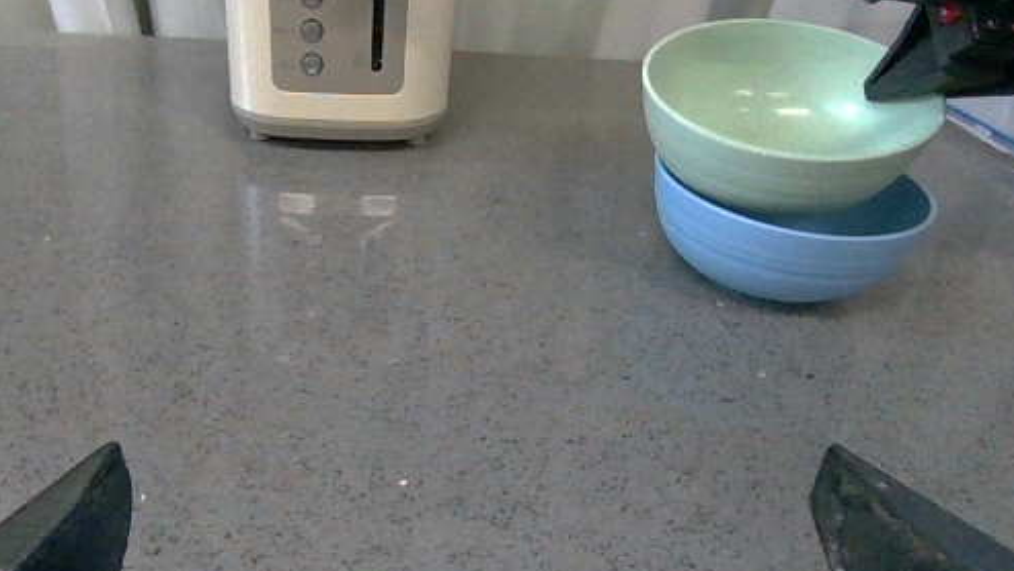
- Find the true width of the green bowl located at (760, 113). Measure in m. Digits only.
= 0.139
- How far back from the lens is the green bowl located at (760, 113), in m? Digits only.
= 0.455
